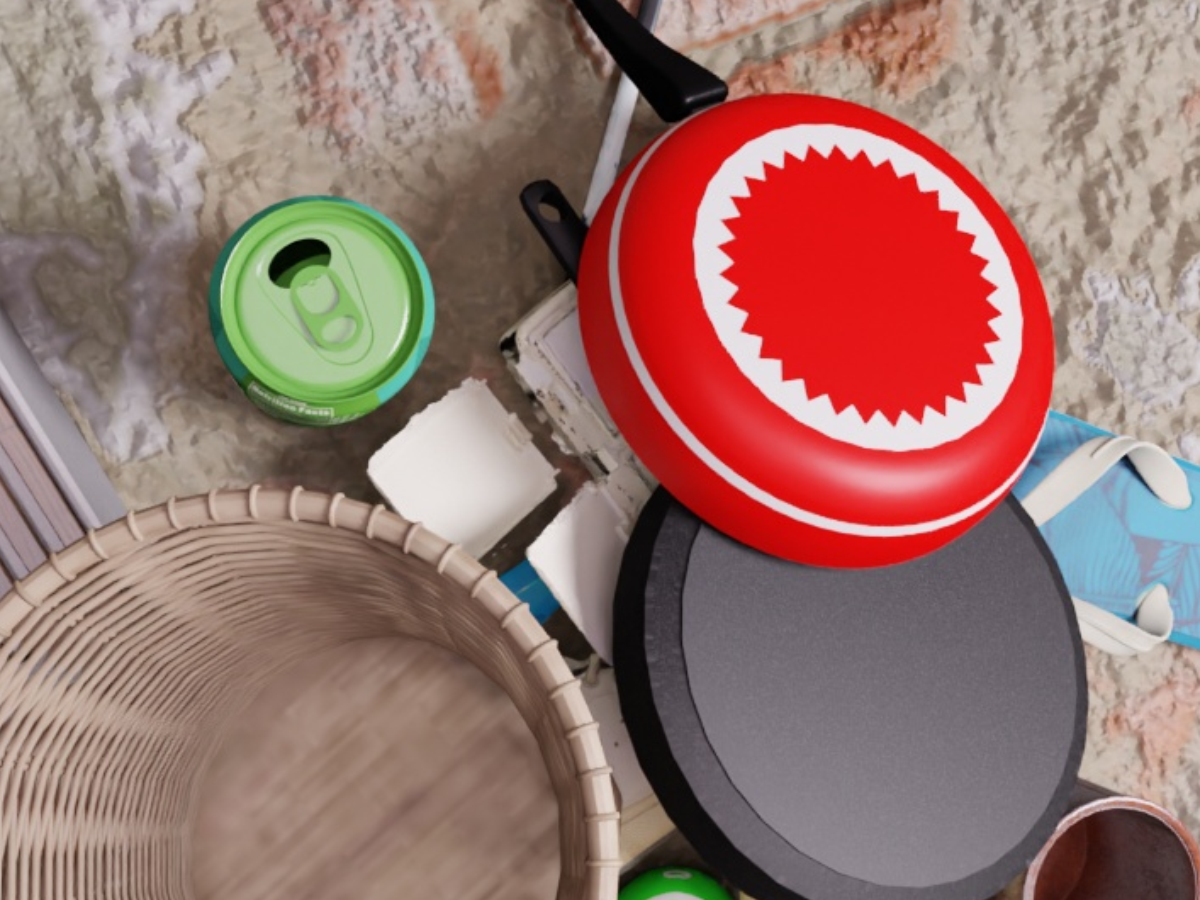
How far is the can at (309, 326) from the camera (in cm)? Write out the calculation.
Edges: (322, 196), (322, 427)
Actual size ≈ 9.3 cm
Apparent size = 427 - 196 = 231 px
Focal length ≈ 1560 px
Distance from the camera = focal length × actual size / apparent size = 1560 × 9.3 / 231 = 62.8 cm
